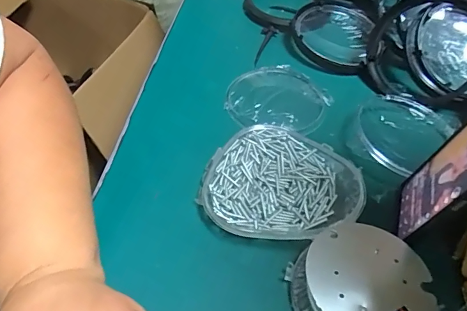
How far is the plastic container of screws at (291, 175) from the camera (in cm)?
41.0
